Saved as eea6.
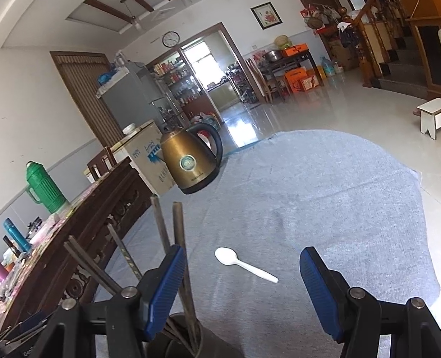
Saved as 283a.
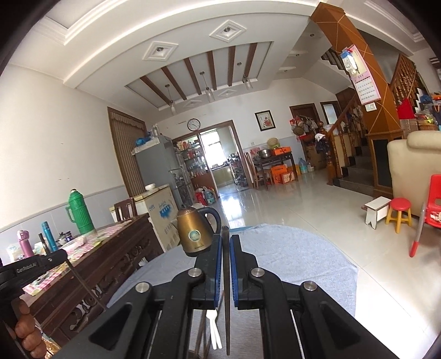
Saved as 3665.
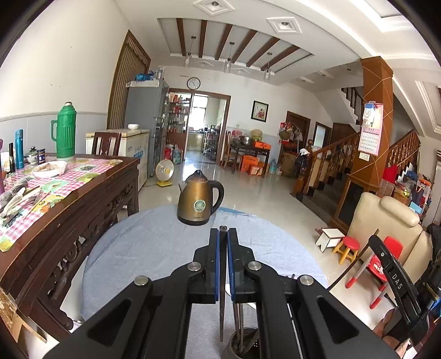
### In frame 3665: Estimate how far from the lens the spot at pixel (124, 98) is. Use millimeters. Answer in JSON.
{"answer_mm": 2255}

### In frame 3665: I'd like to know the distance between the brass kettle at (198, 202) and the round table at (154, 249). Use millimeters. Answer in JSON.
{"answer_mm": 271}

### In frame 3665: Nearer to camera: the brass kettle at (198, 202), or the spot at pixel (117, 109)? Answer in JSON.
{"answer": "brass kettle at (198, 202)"}

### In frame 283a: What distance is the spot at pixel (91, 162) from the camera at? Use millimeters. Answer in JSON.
{"answer_mm": 1688}

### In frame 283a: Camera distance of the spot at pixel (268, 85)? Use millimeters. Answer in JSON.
{"answer_mm": 3876}

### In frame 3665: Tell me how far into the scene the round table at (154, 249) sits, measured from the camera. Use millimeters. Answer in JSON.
{"answer_mm": 542}

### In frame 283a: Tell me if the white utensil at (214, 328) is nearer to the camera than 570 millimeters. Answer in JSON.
{"answer": true}

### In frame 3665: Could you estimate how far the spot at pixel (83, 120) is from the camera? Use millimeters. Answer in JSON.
{"answer_mm": 1338}

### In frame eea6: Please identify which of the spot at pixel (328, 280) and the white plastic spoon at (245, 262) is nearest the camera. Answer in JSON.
{"answer": "spot at pixel (328, 280)"}

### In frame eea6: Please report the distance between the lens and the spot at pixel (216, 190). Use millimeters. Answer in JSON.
{"answer_mm": 656}

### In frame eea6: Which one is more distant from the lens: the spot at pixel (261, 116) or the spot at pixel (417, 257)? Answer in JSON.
{"answer": "spot at pixel (261, 116)"}

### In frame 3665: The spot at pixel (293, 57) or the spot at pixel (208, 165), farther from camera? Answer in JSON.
{"answer": "spot at pixel (208, 165)"}

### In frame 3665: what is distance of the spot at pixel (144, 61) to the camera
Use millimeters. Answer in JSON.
{"answer_mm": 2518}

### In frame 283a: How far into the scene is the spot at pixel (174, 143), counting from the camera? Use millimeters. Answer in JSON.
{"answer_mm": 4526}

